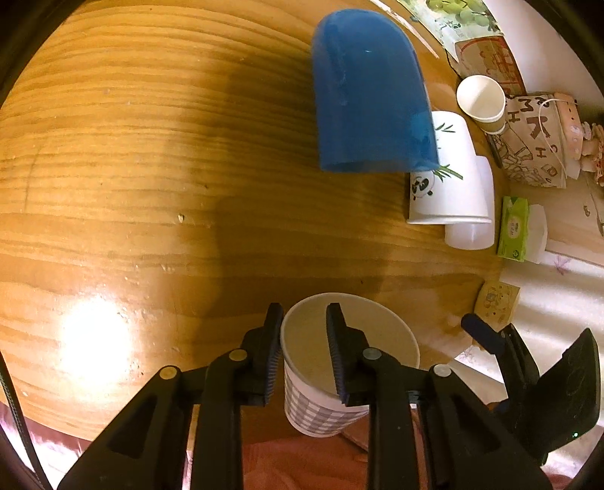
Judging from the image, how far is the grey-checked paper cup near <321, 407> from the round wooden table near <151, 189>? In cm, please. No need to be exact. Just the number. 13
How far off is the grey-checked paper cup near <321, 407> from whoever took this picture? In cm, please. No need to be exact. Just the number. 8
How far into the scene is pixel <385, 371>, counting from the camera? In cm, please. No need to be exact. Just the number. 6
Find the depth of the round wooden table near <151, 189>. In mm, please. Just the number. 94
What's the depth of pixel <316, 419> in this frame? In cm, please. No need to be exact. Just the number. 9
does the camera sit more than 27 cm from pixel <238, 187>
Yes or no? no
